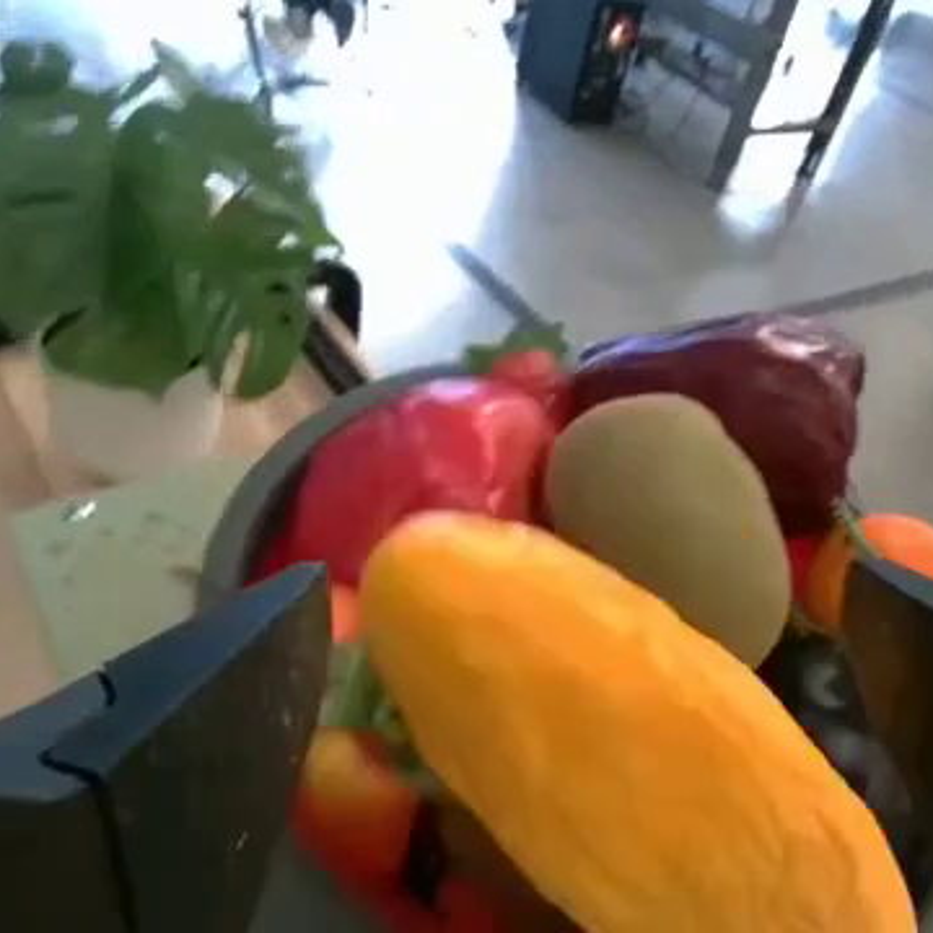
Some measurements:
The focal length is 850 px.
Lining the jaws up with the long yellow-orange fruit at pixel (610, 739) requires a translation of 1 millimeter to the right and 25 millimeters down.
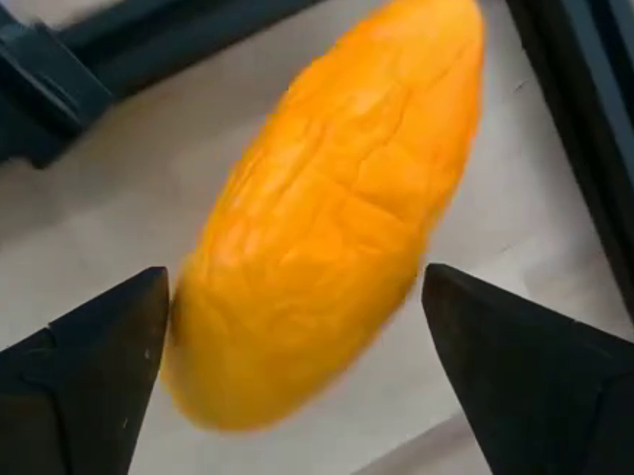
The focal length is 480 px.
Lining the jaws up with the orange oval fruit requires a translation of 2 millimeters to the right and 19 millimeters up.
